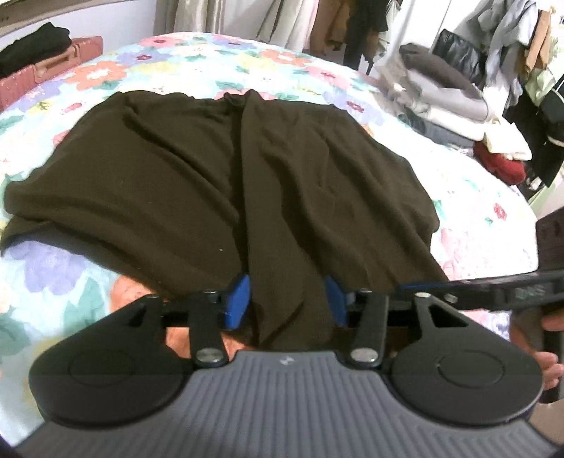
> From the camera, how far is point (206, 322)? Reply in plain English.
In this image, the depth of point (206, 322) is roughly 0.076 m.
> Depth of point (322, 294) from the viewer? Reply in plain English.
The photo places point (322, 294) at a depth of 0.209 m.
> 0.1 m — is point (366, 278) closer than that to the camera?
No
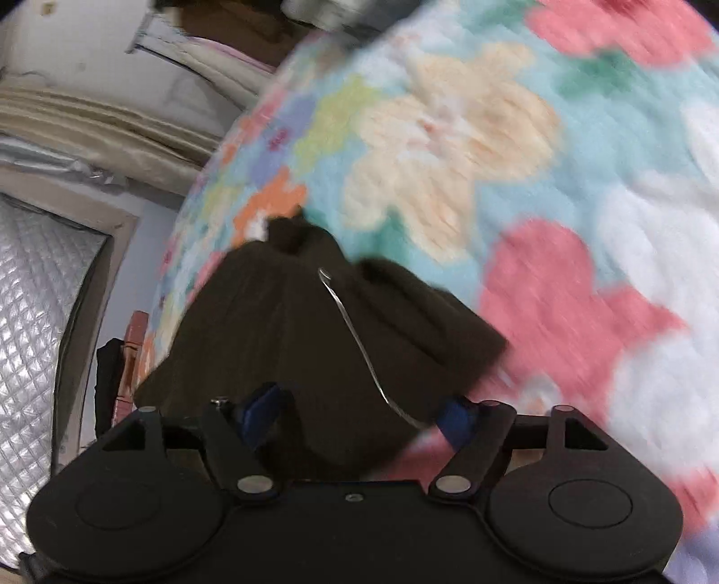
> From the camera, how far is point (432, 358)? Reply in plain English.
In this image, the depth of point (432, 358) is roughly 0.127 m.
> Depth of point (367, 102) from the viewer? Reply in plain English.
The photo places point (367, 102) at a depth of 0.249 m.
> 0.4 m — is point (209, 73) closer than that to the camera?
No
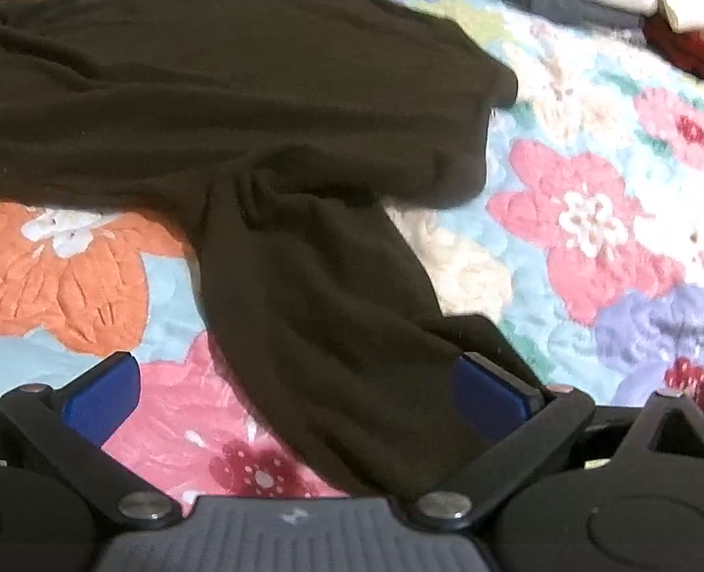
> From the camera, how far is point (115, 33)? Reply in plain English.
In this image, the depth of point (115, 33) is roughly 0.363 m.
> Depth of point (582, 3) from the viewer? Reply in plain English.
The photo places point (582, 3) at a depth of 0.571 m.
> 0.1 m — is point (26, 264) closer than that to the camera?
No
